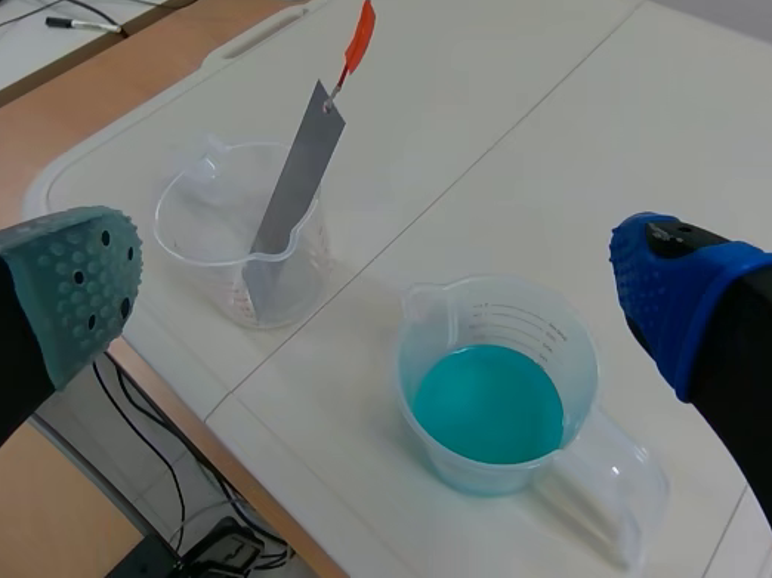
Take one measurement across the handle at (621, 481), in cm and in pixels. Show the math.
Physical size ≈ 5.5 cm
Endpoints: (579, 530), (647, 453)
Size in pixels = √((647 − 579)² + (530 − 453)²) = 103 px
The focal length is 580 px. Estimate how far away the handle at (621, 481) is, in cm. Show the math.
Depth = focal length × physical size / size in pixels = 580 × 5.5 / 103 = 31.0 cm
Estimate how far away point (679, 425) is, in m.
0.326
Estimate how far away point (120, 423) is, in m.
1.217
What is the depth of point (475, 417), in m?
0.313
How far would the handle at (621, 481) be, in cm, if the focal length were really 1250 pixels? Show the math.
Depth = focal length × physical size / size in pixels = 1250 × 5.5 / 103 = 66.7 cm
